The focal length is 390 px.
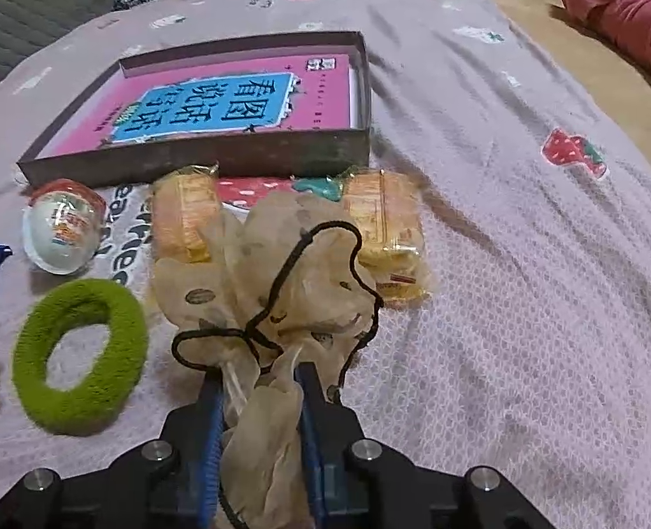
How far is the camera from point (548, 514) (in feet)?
0.36

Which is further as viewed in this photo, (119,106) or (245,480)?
(119,106)

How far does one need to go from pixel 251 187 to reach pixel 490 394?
193 mm

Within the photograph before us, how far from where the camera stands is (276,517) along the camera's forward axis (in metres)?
0.08

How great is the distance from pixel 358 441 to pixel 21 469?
0.15 m

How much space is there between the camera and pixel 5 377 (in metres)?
0.15

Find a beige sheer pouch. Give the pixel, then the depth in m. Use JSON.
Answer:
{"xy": [267, 275], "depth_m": 0.105}

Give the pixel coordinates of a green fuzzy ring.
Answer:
(79, 355)

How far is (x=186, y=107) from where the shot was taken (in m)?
0.34

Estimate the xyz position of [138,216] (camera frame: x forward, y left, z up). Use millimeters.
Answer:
(243, 126, 34)

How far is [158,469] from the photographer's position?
6.5cm

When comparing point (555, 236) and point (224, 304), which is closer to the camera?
point (224, 304)

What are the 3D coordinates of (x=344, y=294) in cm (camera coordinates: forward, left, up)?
(11.3, -0.5, -0.9)

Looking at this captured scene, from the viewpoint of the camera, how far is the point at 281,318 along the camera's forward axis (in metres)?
0.10

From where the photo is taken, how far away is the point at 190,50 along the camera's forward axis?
0.40m

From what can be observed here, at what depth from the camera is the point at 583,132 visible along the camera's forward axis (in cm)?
29.0

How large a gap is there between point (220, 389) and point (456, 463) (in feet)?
0.31

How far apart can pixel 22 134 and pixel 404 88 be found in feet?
1.45

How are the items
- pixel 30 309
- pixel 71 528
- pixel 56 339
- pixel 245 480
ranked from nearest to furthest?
1. pixel 71 528
2. pixel 245 480
3. pixel 56 339
4. pixel 30 309
